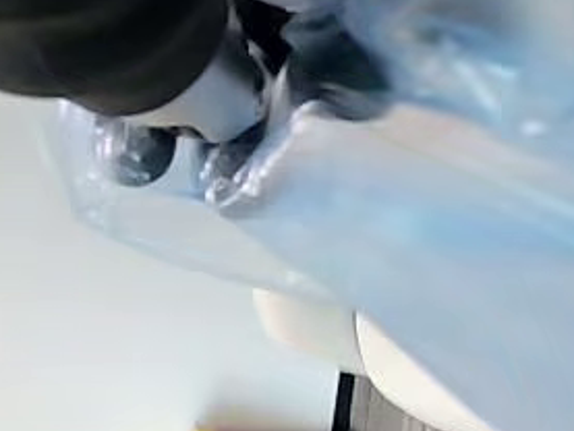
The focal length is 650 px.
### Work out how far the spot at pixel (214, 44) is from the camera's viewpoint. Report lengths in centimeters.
7.6 centimeters.

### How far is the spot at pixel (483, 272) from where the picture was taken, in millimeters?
167 millimeters.

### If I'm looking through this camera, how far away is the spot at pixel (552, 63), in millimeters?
129 millimeters.

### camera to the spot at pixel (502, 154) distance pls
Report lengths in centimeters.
14.0 centimeters.

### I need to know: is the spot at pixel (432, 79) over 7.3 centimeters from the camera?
Yes.

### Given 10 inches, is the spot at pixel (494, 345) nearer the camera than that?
Yes.

